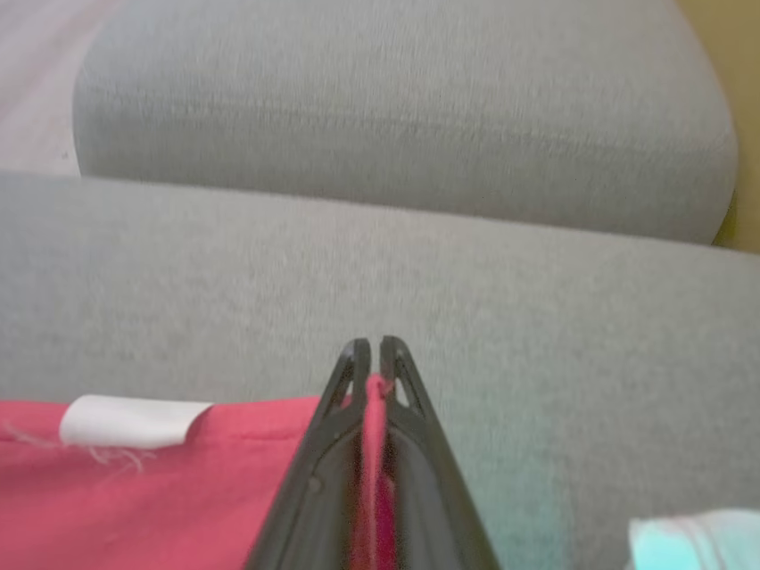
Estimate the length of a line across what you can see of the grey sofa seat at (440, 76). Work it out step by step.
Actual span: about 50.5 cm
Edges: (98, 39), (725, 107)
Apparent span = sqrt((725 - 98)^2 + (107 - 39)^2) = 631 px
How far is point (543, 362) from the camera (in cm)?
16.7
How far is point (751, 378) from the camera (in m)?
0.171
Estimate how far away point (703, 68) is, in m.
0.358
